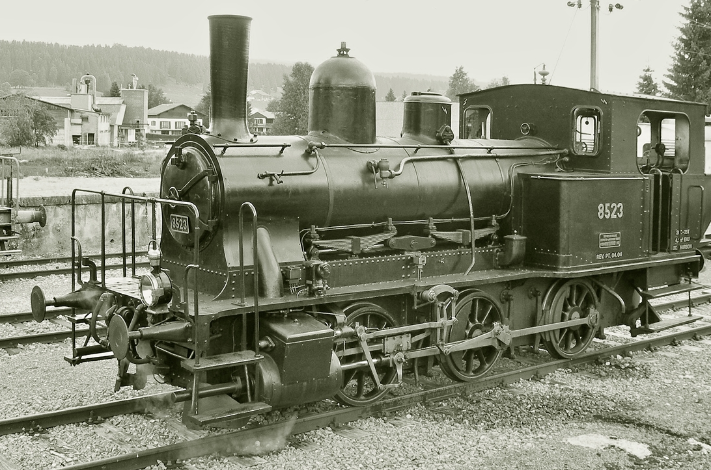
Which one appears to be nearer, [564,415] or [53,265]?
[564,415]

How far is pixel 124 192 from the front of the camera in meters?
7.47

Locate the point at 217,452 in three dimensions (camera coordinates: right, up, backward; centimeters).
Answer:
(-116, -183, -619)

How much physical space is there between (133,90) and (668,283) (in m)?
71.5

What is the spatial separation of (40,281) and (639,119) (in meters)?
10.5

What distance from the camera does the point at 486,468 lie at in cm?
600

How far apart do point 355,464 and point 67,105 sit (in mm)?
56640

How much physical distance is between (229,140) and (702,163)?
7053mm

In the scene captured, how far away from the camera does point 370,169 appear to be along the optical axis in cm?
743

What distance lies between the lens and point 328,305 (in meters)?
7.07

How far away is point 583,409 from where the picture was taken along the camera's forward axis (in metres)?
7.56

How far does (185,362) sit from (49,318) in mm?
5837

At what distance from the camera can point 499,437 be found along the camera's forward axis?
6.72 metres

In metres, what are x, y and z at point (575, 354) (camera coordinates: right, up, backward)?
(2.79, -1.52, -9.25)

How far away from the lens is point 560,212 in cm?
835

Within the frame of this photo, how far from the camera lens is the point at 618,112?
8964mm

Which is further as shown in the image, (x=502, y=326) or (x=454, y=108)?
(x=454, y=108)

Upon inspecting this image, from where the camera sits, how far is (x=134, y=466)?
5.79 m

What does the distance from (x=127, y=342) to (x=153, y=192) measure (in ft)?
60.8

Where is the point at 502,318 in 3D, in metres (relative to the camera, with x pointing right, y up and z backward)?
(1.72, -0.98, -8.50)

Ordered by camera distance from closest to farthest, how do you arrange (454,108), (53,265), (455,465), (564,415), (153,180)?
(455,465) → (564,415) → (53,265) → (153,180) → (454,108)

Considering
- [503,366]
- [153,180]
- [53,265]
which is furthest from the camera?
[153,180]

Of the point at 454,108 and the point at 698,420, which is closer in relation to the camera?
the point at 698,420
